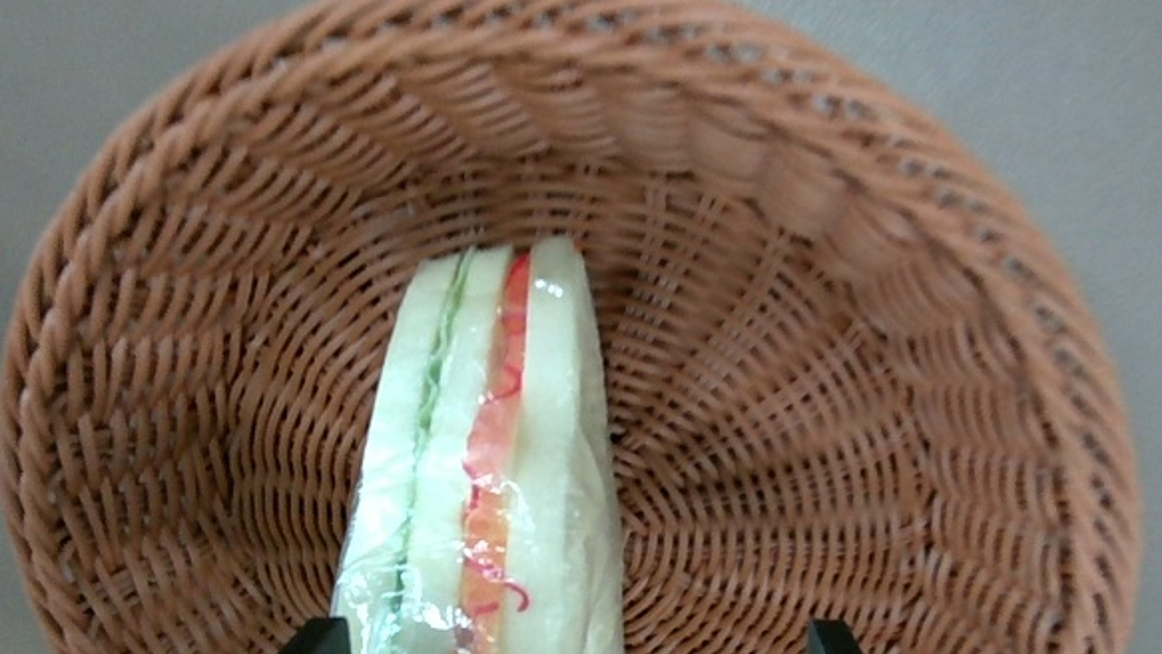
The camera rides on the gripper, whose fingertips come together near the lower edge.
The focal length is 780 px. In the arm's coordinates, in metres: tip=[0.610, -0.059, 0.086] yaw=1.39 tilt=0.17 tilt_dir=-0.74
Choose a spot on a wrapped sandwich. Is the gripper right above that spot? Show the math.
Wrapped sandwich: at (489, 573)
Going straight down, the gripper lands at: (585, 630)
Offset right in the image ≈ -0.018 m
Offset up in the image ≈ 0.016 m
Image right, in the arm's axes = (cos(yaw), sin(yaw)) = (cos(1.39), sin(1.39)) = (0.180, 0.984)
Image up, in the arm's axes = (-sin(yaw), cos(yaw)) = (-0.984, 0.180)
Move = offset right × image right + offset up × image up = -0.018 × (0.180, 0.984) + 0.016 × (-0.984, 0.180) = (-0.019, -0.015) m
New position = tip + move = (0.610, -0.059) + (-0.019, -0.015) = (0.591, -0.074) m
Distance to move = √((-0.019)² + (-0.015)²) = 0.024 m
Lined up (within 0.02 m)? 0.024 ≥ 0.02, so no
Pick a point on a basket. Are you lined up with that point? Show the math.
Basket: at (877, 373)
Going straight down, the gripper lands at: (585, 630)
Offset right in the image ≈ 0.073 m
Offset up in the image ≈ 0.035 m
Image right, in the arm's axes = (cos(yaw), sin(yaw)) = (cos(1.39), sin(1.39)) = (0.180, 0.984)
Image up, in the arm's axes = (-sin(yaw), cos(yaw)) = (-0.984, 0.180)
Move = offset right × image right + offset up × image up = 0.073 × (0.180, 0.984) + 0.035 × (-0.984, 0.180) = (-0.021, 0.078) m
New position = tip + move = (0.610, -0.059) + (-0.021, 0.078) = (0.589, 0.019) m
Distance to move = √((-0.021)² + 0.078²) = 0.081 m
Lined up (within 0.02 m)? 0.081 ≥ 0.02, so no
